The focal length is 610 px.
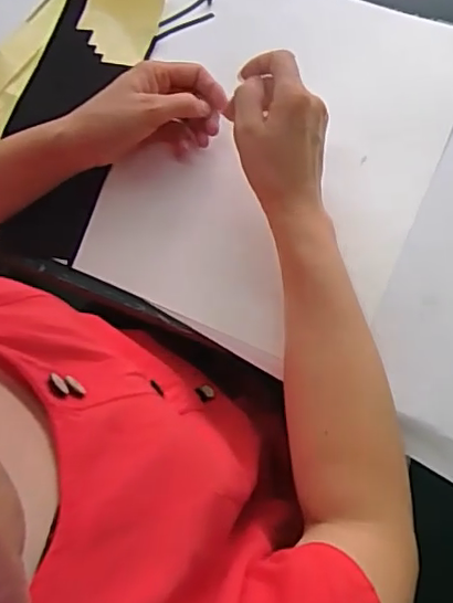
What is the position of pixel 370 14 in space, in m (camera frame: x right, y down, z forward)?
(0.145, -0.290, 0.579)

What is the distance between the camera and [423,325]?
1.512ft

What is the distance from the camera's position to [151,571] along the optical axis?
0.861 feet

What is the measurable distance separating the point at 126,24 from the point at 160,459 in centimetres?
46.0

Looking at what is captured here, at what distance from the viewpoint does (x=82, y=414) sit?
11.96 inches

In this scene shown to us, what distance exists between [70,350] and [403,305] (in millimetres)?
252

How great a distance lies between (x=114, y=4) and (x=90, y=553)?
539 mm

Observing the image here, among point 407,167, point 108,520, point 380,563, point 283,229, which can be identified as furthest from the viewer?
point 407,167

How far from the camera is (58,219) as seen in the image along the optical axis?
638mm

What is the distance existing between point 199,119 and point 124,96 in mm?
77

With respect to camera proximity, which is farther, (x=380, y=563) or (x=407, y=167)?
(x=407, y=167)

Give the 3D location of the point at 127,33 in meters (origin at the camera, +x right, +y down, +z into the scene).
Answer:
(-0.099, -0.269, 0.598)

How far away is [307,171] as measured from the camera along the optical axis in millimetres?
434

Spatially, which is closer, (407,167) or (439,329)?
(439,329)

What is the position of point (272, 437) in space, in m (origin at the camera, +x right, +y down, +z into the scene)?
(0.040, 0.110, 0.525)

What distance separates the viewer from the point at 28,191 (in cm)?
50.9

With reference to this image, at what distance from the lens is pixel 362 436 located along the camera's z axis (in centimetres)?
38.5

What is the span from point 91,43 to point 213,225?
0.840 ft

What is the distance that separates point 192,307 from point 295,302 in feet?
0.32

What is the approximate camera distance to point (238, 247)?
1.619ft

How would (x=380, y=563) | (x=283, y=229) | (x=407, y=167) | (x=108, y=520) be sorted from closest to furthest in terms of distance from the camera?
(x=108, y=520) → (x=380, y=563) → (x=283, y=229) → (x=407, y=167)

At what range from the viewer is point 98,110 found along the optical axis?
0.48 m
